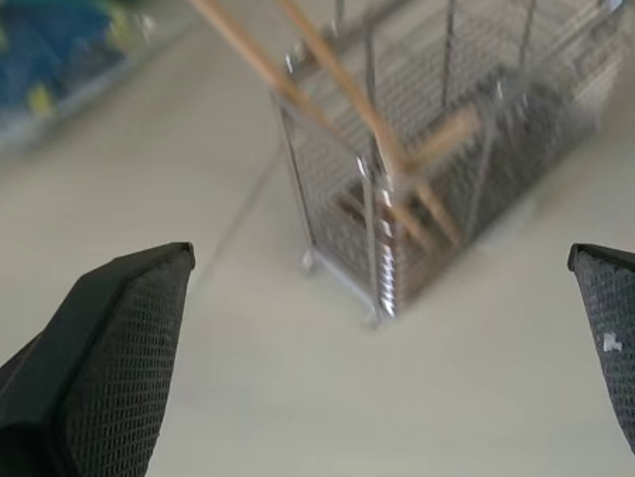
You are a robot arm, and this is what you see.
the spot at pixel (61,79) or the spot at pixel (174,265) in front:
The spot at pixel (174,265)
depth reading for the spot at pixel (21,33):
0.430 m
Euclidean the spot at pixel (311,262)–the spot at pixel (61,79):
0.256 m
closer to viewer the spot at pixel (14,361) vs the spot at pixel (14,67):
The spot at pixel (14,361)
